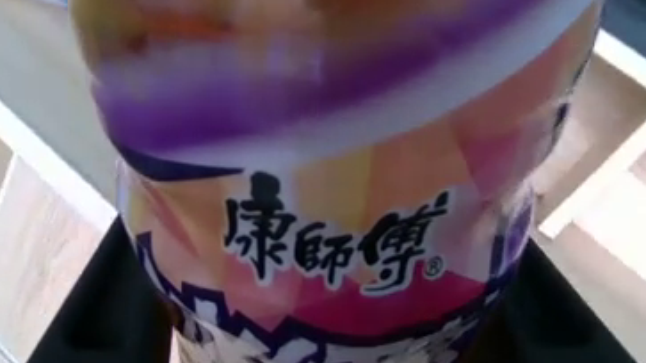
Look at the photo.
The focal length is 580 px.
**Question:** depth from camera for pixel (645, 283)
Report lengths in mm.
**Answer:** 630 millimeters

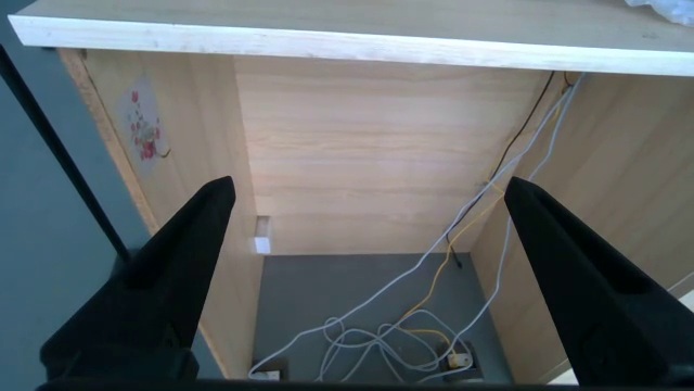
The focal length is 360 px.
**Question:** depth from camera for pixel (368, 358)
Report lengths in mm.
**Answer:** 1044 millimeters

